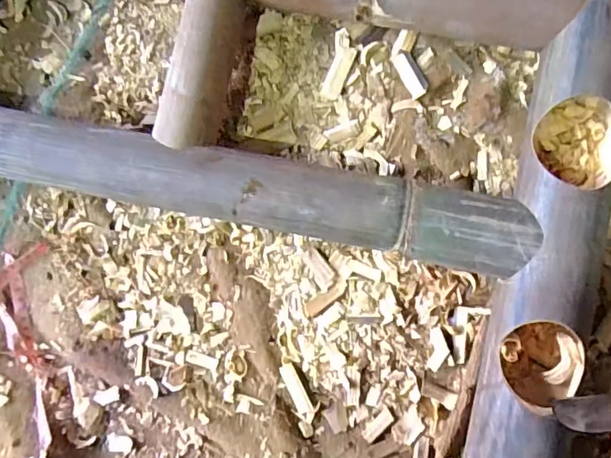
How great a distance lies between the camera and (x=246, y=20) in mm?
515

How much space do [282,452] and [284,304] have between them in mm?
130

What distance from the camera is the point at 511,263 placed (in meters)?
0.405

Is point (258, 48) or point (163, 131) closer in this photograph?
point (163, 131)

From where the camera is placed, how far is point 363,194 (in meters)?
0.425

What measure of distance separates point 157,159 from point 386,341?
10.36 inches

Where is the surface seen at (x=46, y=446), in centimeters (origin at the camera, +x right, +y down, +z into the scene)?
(-23.4, 19.7, 50.0)

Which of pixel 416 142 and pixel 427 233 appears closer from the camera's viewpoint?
pixel 427 233

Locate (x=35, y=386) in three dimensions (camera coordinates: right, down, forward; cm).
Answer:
(-25.4, 14.8, 51.6)

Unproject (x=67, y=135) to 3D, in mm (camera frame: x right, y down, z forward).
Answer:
(-207, -83, 462)

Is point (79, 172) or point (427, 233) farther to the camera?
point (79, 172)

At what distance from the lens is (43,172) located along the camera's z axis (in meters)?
0.475

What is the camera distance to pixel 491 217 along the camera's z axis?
40.9 centimetres

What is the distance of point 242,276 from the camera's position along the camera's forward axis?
504mm

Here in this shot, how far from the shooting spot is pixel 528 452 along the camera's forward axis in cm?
38.7

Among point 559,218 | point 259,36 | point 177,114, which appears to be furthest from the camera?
point 259,36

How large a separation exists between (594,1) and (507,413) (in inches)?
13.37

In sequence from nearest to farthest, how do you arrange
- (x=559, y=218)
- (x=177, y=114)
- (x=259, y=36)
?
(x=559, y=218) → (x=177, y=114) → (x=259, y=36)

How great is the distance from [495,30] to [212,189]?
0.937ft

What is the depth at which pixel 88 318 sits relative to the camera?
1.680 feet

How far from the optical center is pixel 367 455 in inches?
18.50

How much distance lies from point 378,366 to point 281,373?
0.091 meters

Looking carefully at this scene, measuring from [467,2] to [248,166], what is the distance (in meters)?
0.238
